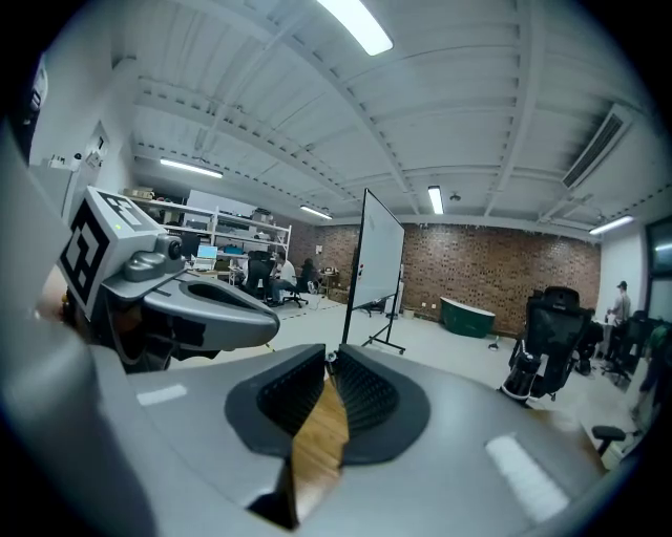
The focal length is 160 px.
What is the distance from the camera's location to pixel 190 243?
222.3cm

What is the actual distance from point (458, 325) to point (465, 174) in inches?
114.14

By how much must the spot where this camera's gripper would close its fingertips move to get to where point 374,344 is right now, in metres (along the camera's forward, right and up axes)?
(2.090, 0.596, -1.123)

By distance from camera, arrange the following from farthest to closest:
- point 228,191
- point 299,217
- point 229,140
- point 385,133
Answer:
point 299,217 > point 228,191 > point 229,140 > point 385,133

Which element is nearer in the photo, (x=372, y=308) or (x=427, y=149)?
(x=427, y=149)

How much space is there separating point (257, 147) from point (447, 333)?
15.911 feet

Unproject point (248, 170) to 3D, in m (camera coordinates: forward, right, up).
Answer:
(2.931, -1.904, 2.110)

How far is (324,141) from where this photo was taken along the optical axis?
2018 millimetres

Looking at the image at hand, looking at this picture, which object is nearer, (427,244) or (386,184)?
(386,184)

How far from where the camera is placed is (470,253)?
121.47 inches

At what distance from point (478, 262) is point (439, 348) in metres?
2.338

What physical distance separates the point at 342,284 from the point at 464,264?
3.392 metres

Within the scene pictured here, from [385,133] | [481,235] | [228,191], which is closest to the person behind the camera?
[385,133]

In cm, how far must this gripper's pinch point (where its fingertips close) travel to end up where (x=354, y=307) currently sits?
107.3

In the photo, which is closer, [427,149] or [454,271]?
[427,149]

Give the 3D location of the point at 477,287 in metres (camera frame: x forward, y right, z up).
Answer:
(2.935, 3.293, -0.506)

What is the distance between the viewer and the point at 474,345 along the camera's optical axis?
2.150m

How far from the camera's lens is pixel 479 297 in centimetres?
288.0

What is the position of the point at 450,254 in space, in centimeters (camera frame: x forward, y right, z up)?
(338.4, 284.4, 28.9)

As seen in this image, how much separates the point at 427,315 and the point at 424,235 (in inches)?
81.53

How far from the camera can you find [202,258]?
7.363ft

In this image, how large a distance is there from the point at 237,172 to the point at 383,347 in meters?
4.558

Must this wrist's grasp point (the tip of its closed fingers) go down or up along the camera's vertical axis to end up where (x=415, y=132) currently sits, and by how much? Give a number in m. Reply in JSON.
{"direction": "up", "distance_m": 1.774}

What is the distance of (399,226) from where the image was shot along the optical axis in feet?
5.996

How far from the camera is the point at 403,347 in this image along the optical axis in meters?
2.185

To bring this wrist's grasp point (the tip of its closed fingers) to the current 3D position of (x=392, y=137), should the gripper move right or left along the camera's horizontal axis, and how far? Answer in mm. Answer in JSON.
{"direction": "right", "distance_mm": 790}

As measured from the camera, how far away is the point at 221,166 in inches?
105.38
